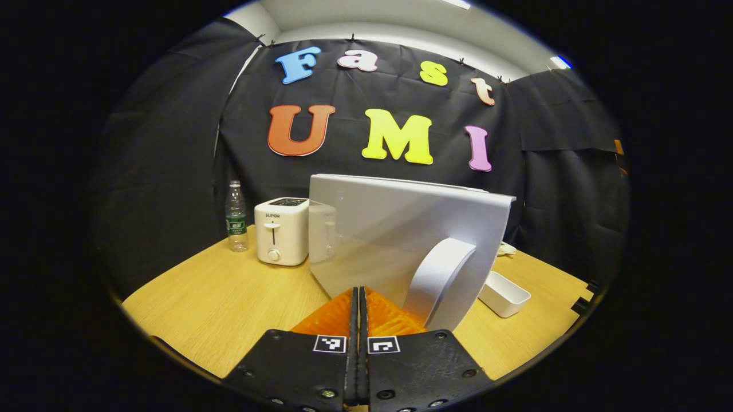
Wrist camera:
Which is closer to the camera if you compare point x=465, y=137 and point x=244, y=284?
Point x=244, y=284.

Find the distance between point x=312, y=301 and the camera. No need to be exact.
Approx. 28 centimetres.

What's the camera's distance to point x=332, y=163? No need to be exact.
Approx. 77 centimetres.

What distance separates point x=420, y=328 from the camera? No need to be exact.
Approx. 8 centimetres.

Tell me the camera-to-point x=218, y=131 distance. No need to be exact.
Approx. 58 centimetres.

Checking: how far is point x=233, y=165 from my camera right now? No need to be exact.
Approx. 66 centimetres.

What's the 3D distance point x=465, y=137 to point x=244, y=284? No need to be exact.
Approx. 113 centimetres.

